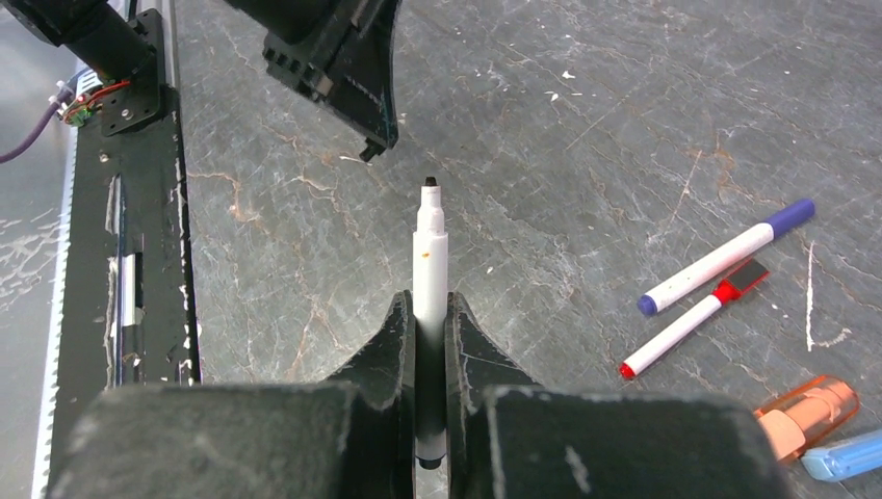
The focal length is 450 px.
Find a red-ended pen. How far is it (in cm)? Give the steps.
Pixel: (751, 272)
Opposite edges: (624, 377), (761, 264)
Size in the image = √((761 - 624)² + (377 - 264)²) = 178 px
Physical size ≈ 10.5 cm
Depth = focal length · physical size / size in the image = 450 · 10.5 / 178 = 26.5 cm
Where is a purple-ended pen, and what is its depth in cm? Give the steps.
Pixel: (770, 229)
Opposite edges: (640, 309), (813, 203)
Size in the image = √((813 - 640)² + (309 - 203)²) = 203 px
Physical size ≈ 12.3 cm
Depth = focal length · physical size / size in the image = 450 · 12.3 / 203 = 27.3 cm
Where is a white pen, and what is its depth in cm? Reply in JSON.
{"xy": [430, 236], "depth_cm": 11.2}
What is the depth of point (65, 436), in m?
0.33
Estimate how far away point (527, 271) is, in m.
0.30
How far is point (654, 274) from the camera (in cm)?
28.4
